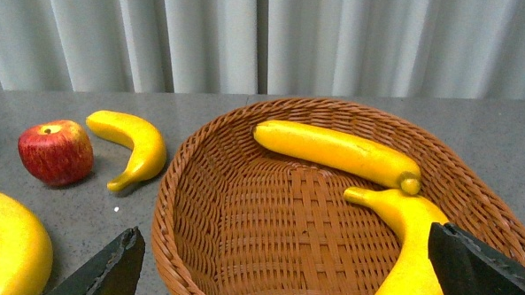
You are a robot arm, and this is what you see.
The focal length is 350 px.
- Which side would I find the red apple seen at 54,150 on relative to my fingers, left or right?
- From what I can see, left.
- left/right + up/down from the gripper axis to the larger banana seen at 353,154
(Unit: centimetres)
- It's 10.1 cm right and 11.0 cm down.
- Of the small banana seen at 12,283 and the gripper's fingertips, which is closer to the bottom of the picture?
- The small banana seen at 12,283 is closer to the bottom edge than the gripper's fingertips.
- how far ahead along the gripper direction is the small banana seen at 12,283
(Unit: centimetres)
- About 8.5 cm along the axis.
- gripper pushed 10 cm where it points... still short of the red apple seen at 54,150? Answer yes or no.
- Yes
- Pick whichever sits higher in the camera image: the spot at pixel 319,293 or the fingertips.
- The fingertips are higher in the camera image.
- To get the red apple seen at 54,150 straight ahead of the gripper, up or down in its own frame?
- Move down.
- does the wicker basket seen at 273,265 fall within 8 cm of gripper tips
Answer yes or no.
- No
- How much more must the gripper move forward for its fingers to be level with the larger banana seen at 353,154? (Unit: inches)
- 9.3 in.
